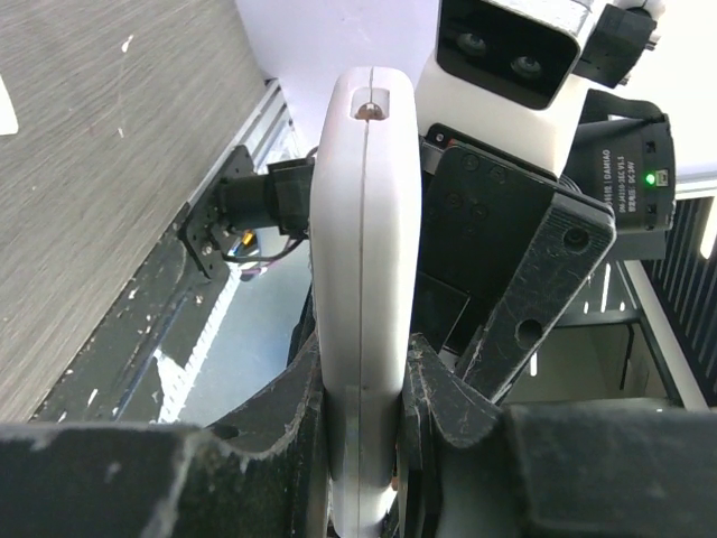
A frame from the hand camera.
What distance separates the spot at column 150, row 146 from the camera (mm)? 473 mm
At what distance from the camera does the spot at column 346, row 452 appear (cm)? 9.8 cm
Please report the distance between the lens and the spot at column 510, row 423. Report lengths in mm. 35 mm
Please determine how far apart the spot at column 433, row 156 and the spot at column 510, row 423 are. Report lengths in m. 0.142 m
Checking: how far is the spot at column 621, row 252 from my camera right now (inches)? 39.3 in
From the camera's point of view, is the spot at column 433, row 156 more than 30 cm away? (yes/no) no
